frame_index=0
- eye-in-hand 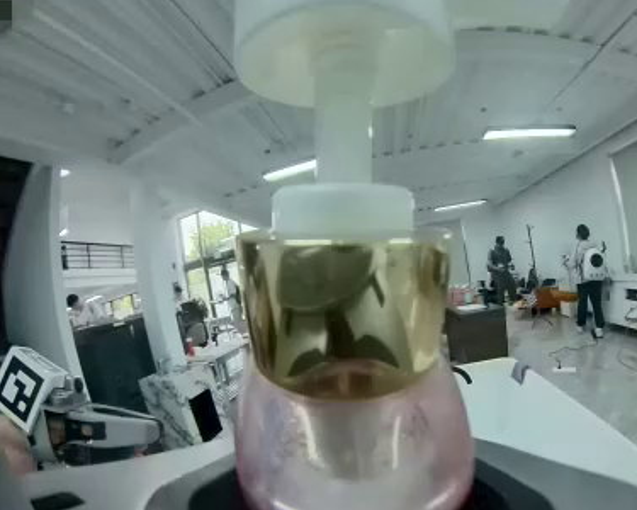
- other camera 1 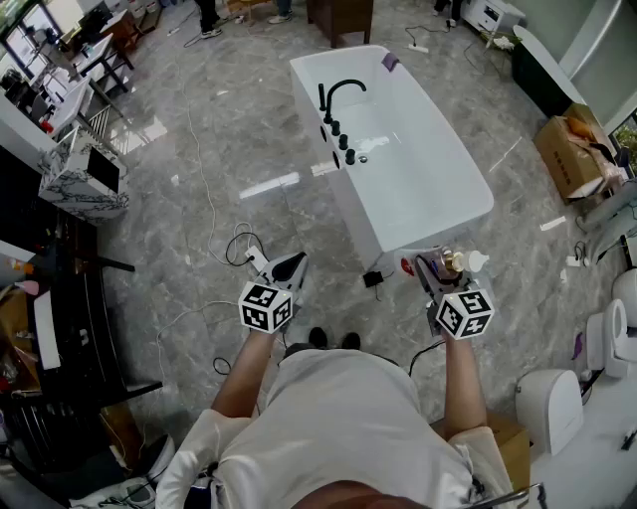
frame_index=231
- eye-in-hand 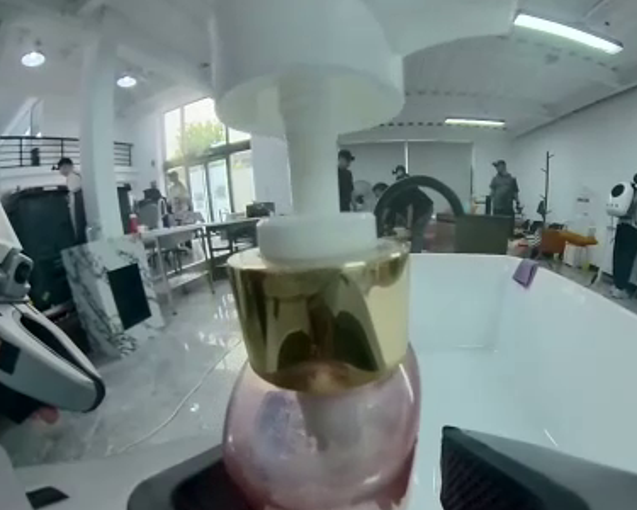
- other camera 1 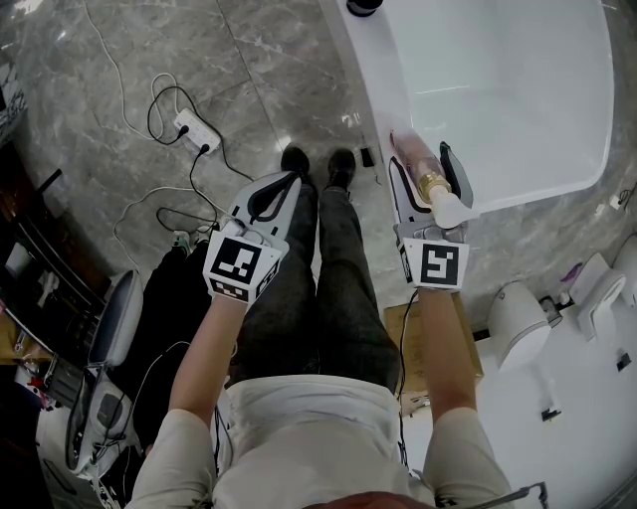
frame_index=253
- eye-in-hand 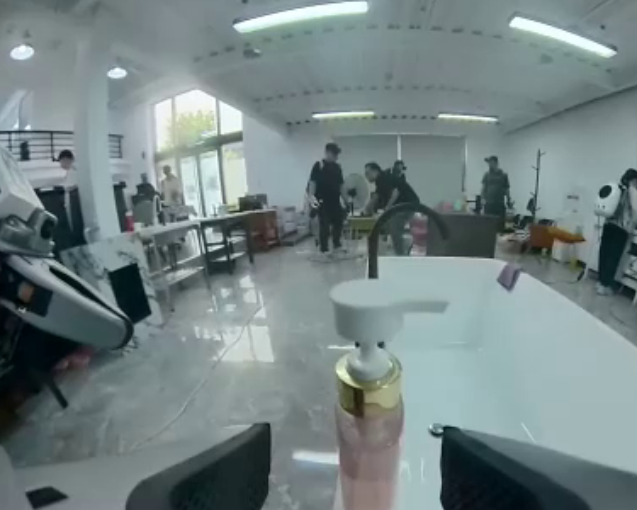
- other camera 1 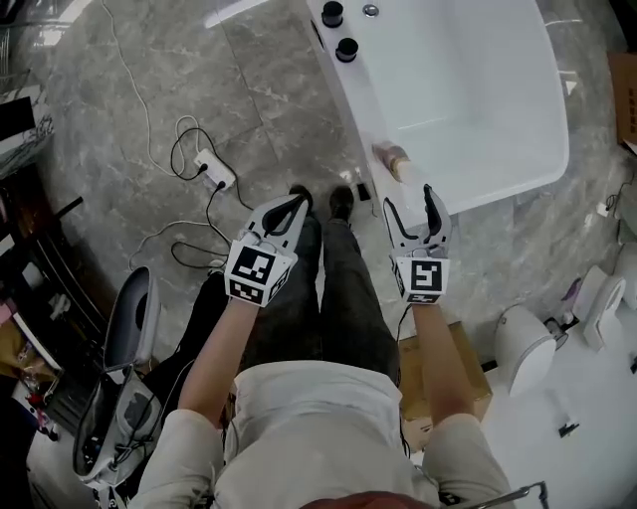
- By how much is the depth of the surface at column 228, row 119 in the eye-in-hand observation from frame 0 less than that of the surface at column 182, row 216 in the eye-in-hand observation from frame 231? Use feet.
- 6.3 feet
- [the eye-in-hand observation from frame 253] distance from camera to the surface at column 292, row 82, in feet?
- Approx. 12.6 feet
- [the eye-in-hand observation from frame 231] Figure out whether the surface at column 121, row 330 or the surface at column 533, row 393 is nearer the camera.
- The surface at column 533, row 393
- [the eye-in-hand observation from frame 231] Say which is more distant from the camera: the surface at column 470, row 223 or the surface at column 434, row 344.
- The surface at column 470, row 223
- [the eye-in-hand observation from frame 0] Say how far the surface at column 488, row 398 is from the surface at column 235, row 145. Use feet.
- Approx. 10.5 feet
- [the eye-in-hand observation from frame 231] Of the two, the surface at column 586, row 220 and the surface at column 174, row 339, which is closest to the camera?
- The surface at column 174, row 339
